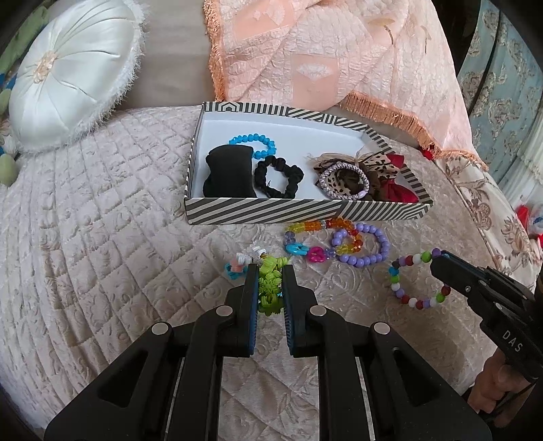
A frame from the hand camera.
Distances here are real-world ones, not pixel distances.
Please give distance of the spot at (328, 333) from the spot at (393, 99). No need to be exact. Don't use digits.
twenty-two inches
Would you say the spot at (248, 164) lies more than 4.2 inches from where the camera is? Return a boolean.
true
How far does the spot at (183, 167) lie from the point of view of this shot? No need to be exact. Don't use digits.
nine inches
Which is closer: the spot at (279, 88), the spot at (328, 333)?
the spot at (328, 333)
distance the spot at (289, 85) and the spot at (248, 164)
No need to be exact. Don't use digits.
twelve inches
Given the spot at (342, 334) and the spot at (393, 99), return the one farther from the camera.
the spot at (393, 99)
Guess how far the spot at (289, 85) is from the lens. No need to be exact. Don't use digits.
fifteen inches
